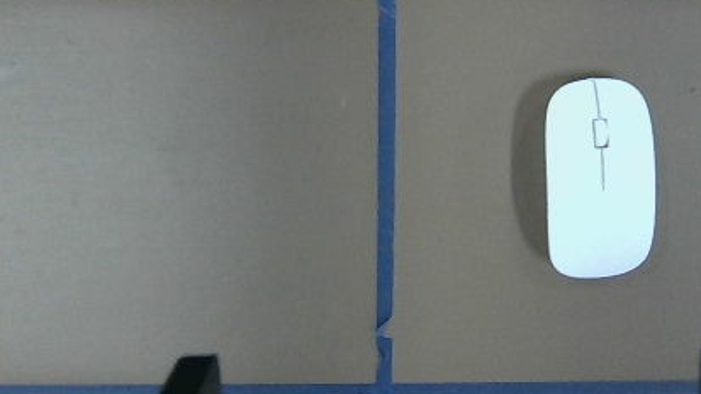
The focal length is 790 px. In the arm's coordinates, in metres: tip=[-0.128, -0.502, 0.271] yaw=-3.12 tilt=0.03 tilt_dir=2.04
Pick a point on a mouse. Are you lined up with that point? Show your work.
Mouse: at (600, 133)
Spot straight below the gripper: (416, 124)
Error right in the image ≈ 0.095 m
Error up in the image ≈ -0.002 m
Image right, in the arm's axes = (cos(yaw), sin(yaw)) = (cos(-3.12), sin(-3.12)) = (-1.000, -0.022)
Image up, in the arm's axes = (-sin(yaw), cos(yaw)) = (0.022, -1.000)
Move = error right · image right + error up · image up = 0.095 · (-1.000, -0.022) + (-0.002) · (0.022, -1.000) = (-0.095, 0.000) m
Goal = tip + move = (-0.128, -0.502) + (-0.095, 0.000) = (-0.223, -0.502) m
Distance to move = √((-0.095)² + 0.000²) = 0.095 m
Lined up (within 0.02 m)? 0.095 ≥ 0.02, so no
